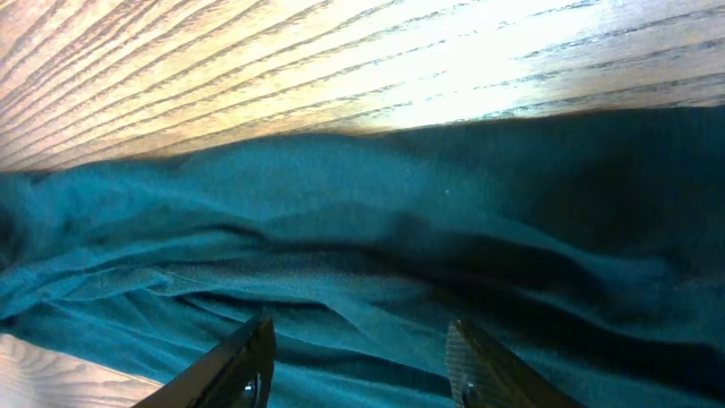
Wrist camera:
Question: You're looking through the wrist camera. How would you move to aim straight at the dark garment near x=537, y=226?
[A] 5.9 centimetres left, 1.3 centimetres up [B] 5.9 centimetres right, 1.3 centimetres up
Answer: B

Question: Determine the axial distance between the fingertips and the dark garment.
[A] 2.2 centimetres [B] 3.7 centimetres [C] 1.3 centimetres
Answer: B

